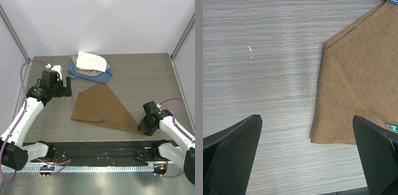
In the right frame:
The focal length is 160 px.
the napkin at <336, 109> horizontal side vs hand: Right
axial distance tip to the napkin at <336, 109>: 113mm
